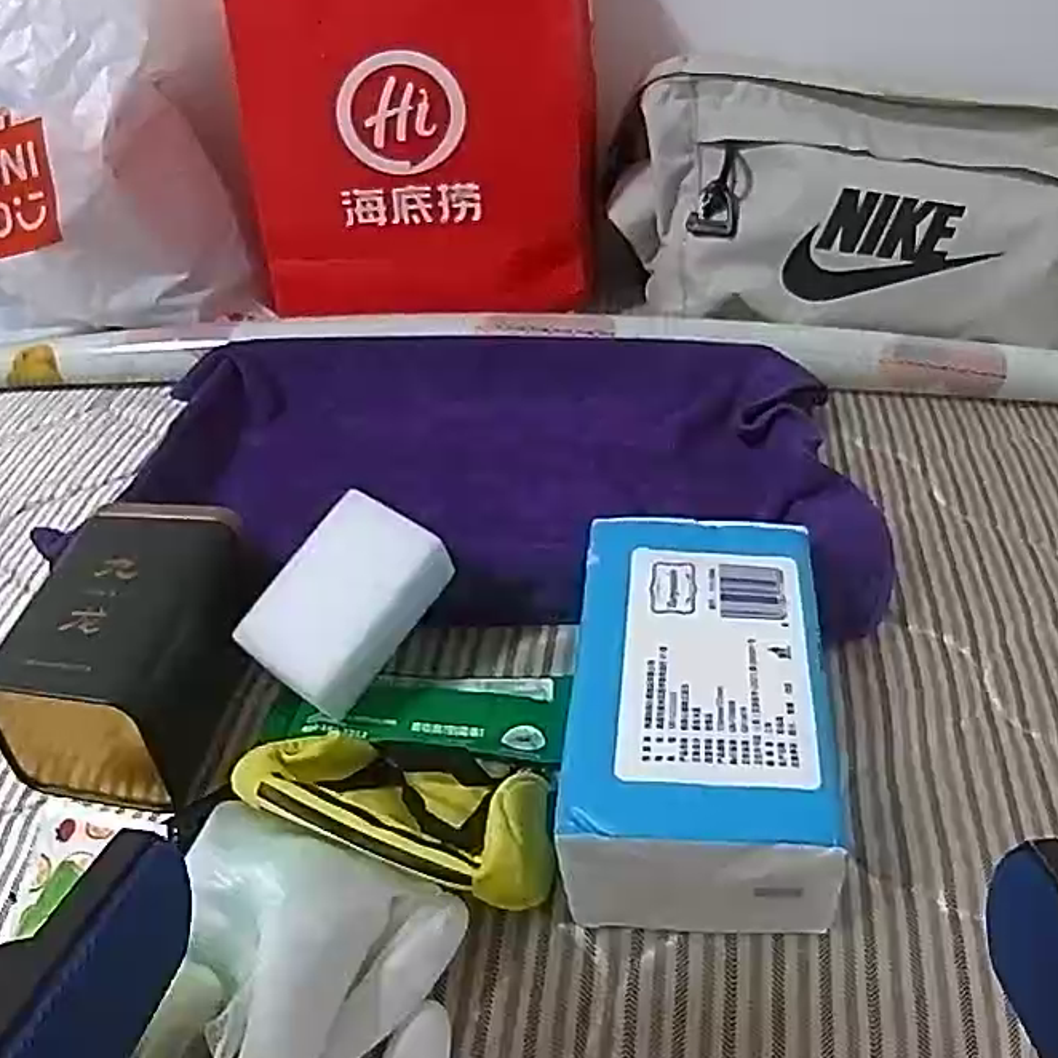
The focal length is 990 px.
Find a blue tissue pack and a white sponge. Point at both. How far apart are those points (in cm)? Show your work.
Blue tissue pack: pixel (708, 708), depth ≈ 31.8 cm
White sponge: pixel (346, 622), depth ≈ 36.9 cm
Offset in the image plane ≈ 13.5 cm
Depth offset = 36.9 − 31.8 = 5.1 cm
Total distance = √(offset in the image plane² + depth offset²) = √(13.5² + 5.1²) = 14.4 cm
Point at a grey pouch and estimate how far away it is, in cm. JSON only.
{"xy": [890, 214], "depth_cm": 56.6}
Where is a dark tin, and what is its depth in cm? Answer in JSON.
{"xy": [115, 652], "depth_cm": 33.5}
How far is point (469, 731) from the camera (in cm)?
38.2
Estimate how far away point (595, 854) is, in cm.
28.7
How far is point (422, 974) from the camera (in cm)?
28.1
